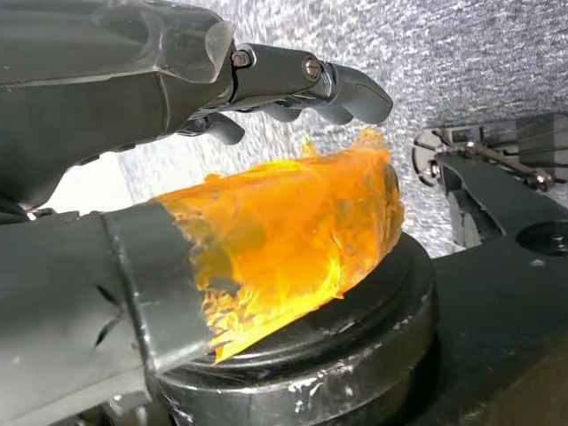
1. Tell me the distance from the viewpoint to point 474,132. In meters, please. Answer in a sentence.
From where the picture was taken, point 474,132 is about 0.537 meters away.
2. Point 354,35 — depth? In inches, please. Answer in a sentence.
The z-distance from the camera to point 354,35 is 24.1 inches.
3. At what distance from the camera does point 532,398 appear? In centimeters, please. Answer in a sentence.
In camera coordinates, point 532,398 has a depth of 13.7 centimeters.
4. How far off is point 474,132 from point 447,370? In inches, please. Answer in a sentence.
Going straight from point 447,370 to point 474,132 covers 19.2 inches.
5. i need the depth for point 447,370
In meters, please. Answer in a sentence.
In camera coordinates, point 447,370 has a depth of 0.132 meters.
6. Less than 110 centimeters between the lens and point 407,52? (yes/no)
yes
